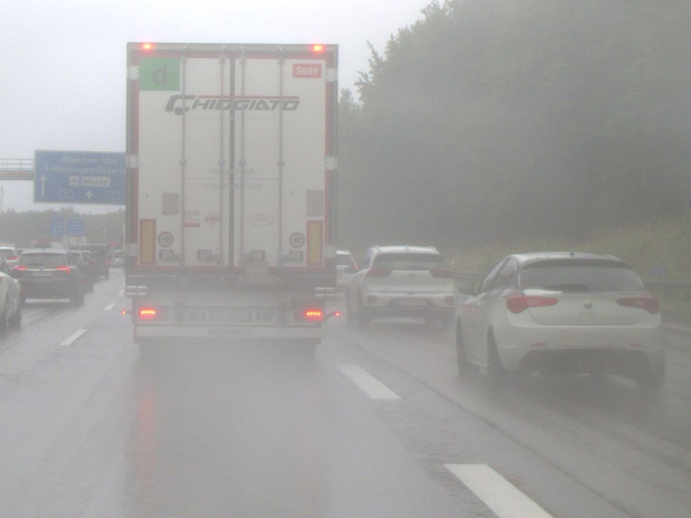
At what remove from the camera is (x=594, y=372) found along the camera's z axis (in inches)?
787

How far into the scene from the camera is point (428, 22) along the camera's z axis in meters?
25.0

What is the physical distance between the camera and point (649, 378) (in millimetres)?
20010

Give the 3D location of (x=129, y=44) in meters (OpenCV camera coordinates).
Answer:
(-2.60, -2.57, 24.76)

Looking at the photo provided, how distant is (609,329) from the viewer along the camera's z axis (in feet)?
65.8

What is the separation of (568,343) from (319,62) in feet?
21.0

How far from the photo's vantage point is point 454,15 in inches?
981

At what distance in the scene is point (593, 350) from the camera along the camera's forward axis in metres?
19.8

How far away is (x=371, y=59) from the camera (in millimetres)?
25023

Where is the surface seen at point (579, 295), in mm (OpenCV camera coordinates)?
(2273, 354, 20105)

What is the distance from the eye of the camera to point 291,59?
983 inches

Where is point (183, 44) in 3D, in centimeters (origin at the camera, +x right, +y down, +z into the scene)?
(-196, -258, 2490)

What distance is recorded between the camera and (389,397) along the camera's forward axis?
67.9ft
